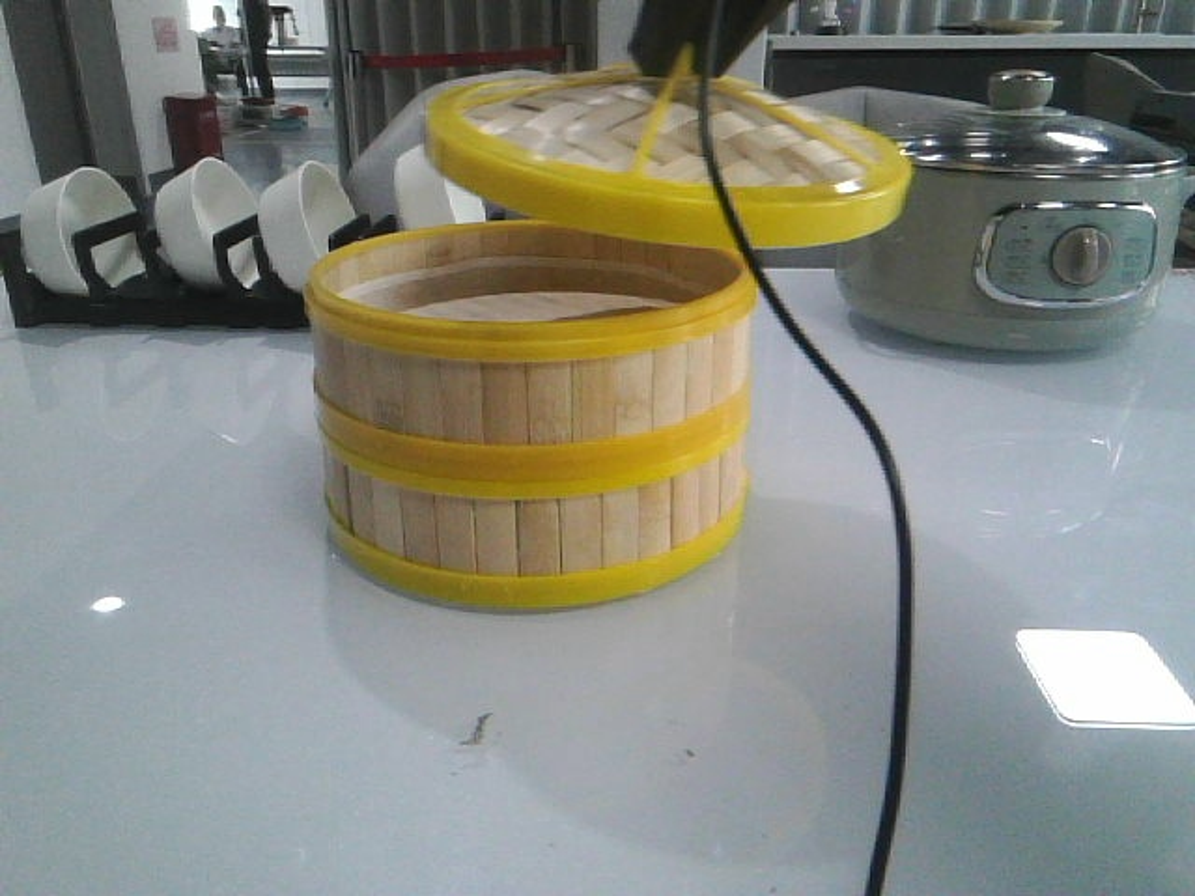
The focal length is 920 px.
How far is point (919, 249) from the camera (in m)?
0.673
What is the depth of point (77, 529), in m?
0.471
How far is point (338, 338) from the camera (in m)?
0.389
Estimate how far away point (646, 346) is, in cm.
37.0
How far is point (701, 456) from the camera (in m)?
0.409
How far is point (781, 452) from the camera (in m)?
0.552
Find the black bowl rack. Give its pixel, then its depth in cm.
(126, 286), 84.1 cm
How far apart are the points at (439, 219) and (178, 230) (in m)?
0.222
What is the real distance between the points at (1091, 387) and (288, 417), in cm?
55.9
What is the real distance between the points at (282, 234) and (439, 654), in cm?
47.7
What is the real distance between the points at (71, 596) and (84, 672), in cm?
6.4
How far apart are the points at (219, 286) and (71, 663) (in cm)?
47.6
